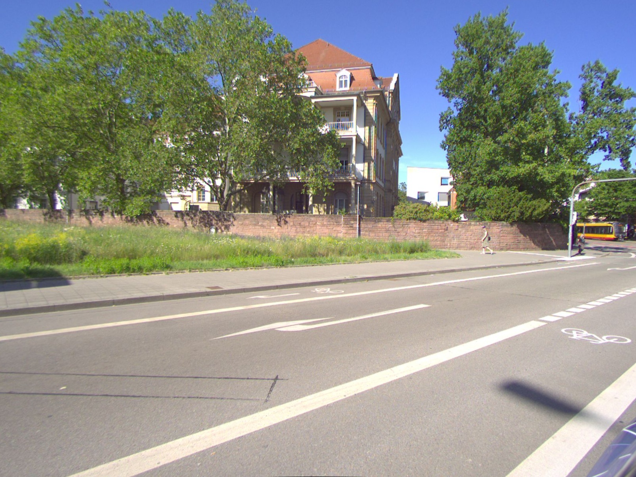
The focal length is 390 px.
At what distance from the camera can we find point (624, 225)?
73251 mm

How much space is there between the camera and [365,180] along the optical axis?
4207 cm

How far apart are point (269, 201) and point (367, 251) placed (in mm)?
24458

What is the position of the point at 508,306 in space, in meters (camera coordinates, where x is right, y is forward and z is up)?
(4.01, 8.33, -1.38)

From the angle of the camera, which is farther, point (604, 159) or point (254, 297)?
point (604, 159)

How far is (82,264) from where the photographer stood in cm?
1099

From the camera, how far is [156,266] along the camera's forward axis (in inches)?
459

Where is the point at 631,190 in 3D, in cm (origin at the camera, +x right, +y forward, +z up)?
(6023, 7556, 891)

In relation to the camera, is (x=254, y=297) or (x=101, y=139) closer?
(x=254, y=297)

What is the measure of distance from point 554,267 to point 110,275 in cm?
1826

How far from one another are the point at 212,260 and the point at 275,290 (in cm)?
431

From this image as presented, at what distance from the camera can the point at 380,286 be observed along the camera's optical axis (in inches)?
444

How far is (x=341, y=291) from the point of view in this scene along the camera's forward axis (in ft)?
33.5

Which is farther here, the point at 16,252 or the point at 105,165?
the point at 105,165

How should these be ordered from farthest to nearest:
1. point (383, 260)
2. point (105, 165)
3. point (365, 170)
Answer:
point (365, 170)
point (105, 165)
point (383, 260)

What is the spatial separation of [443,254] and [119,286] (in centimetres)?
1668

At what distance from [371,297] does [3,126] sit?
34859mm

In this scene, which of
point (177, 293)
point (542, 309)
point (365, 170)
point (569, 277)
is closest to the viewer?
point (542, 309)

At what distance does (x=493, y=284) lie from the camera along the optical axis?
1207 centimetres

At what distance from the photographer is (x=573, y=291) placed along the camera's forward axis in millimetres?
10562

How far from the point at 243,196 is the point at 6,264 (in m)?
36.5

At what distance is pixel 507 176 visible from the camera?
33891 millimetres

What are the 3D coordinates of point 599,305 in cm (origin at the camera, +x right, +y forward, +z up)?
(607, 852, -139)
